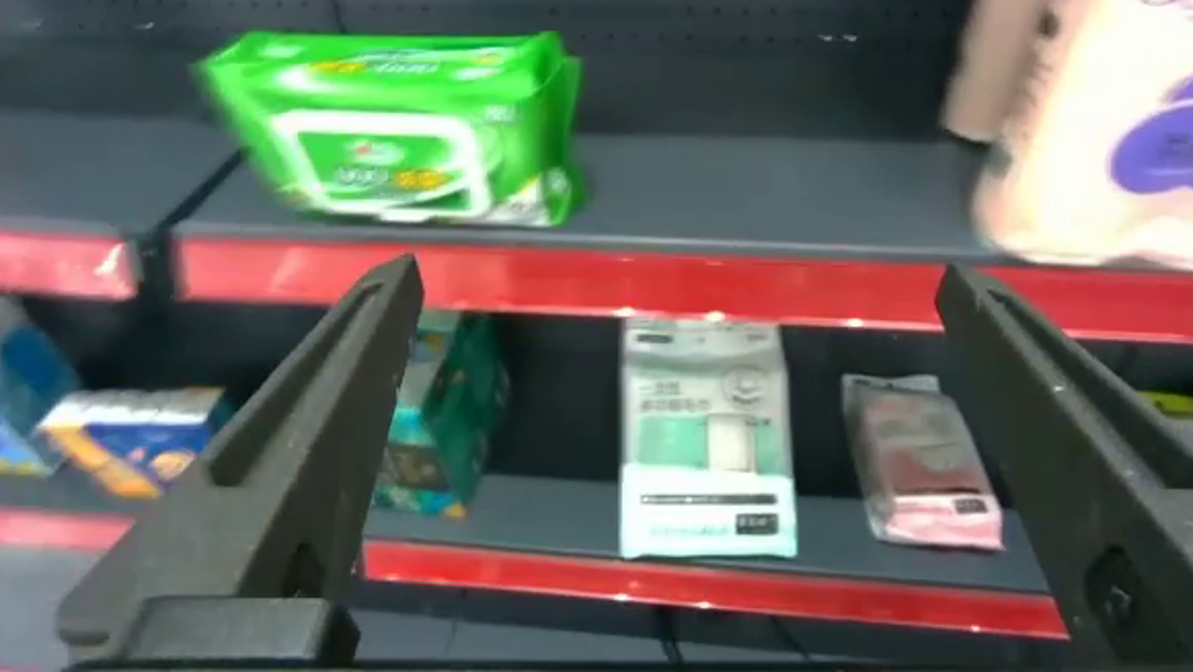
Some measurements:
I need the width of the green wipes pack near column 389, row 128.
I'd put it at 10.2 cm.
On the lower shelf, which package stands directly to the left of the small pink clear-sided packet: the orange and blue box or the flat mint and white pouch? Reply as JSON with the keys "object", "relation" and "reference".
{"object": "flat mint and white pouch", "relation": "left of", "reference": "small pink packet"}
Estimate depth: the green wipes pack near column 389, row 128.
Its depth is about 35.5 cm.
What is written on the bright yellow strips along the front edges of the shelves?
The strips along the shelf edges are red, not yellow, and no writing is visible on them.
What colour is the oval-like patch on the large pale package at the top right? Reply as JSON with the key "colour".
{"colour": "purple"}
